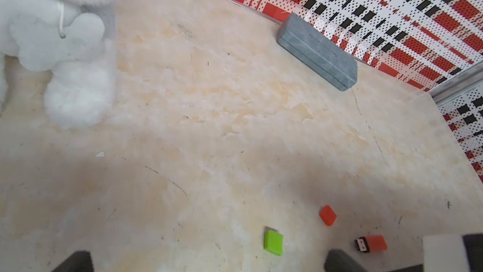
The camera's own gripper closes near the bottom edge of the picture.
### Robot, how far forward along the gripper's pointing direction is the green cover near [273, 242] from your fingertips (mm)? Roughly is fine.
108 mm

### How far do I shift left or right to line up with the green cover near [273, 242] (mm)? Roughly is fine.
Right 67 mm

